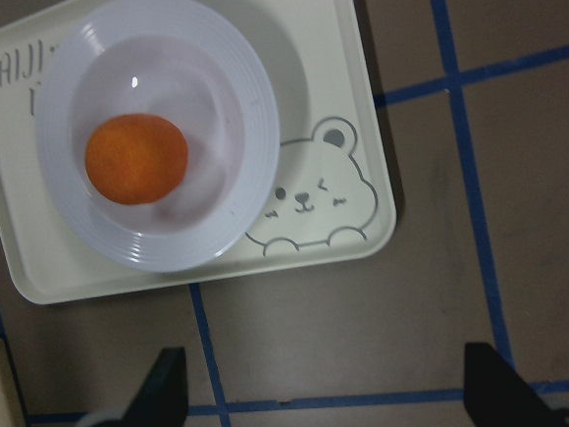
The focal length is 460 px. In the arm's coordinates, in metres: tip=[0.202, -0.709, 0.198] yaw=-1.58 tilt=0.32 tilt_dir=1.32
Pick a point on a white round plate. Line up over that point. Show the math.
White round plate: pixel (159, 54)
Spot straight below the gripper: (386, 255)
Offset right in the picture: about -0.178 m
Offset up in the picture: about 0.164 m
Picture right, in the arm's axes = (cos(yaw), sin(yaw)) = (cos(-1.58), sin(-1.58)) = (-0.009, -1.000)
Picture up, in the arm's axes = (-sin(yaw), cos(yaw)) = (1.000, -0.009)
Move = offset right * picture right + offset up * picture up = -0.178 * (-0.009, -1.000) + 0.164 * (1.000, -0.009) = (0.166, 0.177) m
New position = tip + move = (0.202, -0.709) + (0.166, 0.177) = (0.368, -0.532) m
Length of the move = sqrt(0.166^2 + 0.177^2) = 0.243 m
Lined up before the move (within 0.02 m)? 0.243 >= 0.02, so no
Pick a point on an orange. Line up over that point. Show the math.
Orange: pixel (136, 152)
Spot straight below the gripper: (386, 255)
Offset right in the picture: about -0.166 m
Offset up in the picture: about 0.081 m
Picture right, in the arm's axes = (cos(yaw), sin(yaw)) = (cos(-1.58), sin(-1.58)) = (-0.009, -1.000)
Picture up, in the arm's axes = (-sin(yaw), cos(yaw)) = (1.000, -0.009)
Move = offset right * picture right + offset up * picture up = -0.166 * (-0.009, -1.000) + 0.081 * (1.000, -0.009) = (0.082, 0.165) m
New position = tip + move = (0.202, -0.709) + (0.082, 0.165) = (0.284, -0.544) m
Length of the move = sqrt(0.082^2 + 0.165^2) = 0.184 m
Lined up before the move (within 0.02 m)? 0.184 >= 0.02, so no
